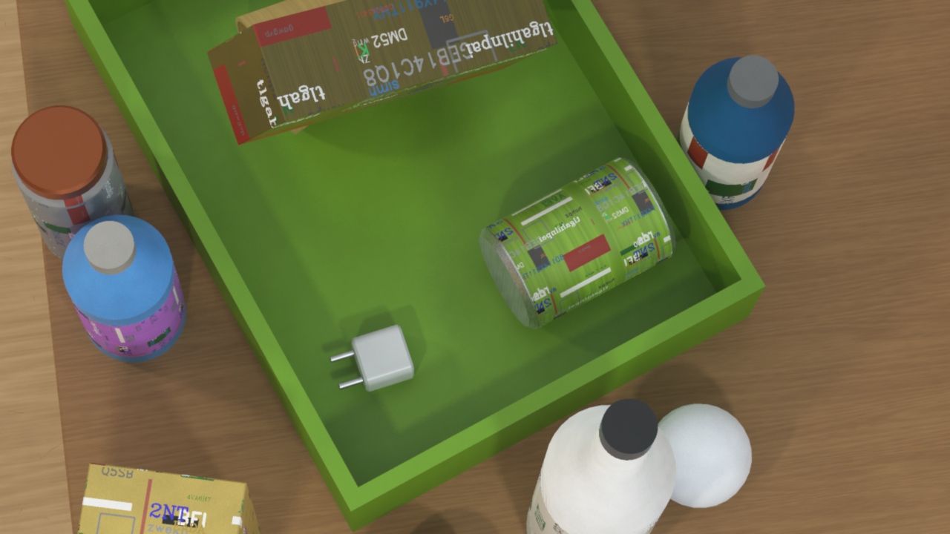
From the look of it, the jar located at [67, 173] is 145 centimeters from the camera.
The camera is separated from the can located at [577, 242] by 153 centimeters.
Seen from the camera, the bottle located at [125, 288] lies at a depth of 146 centimeters.
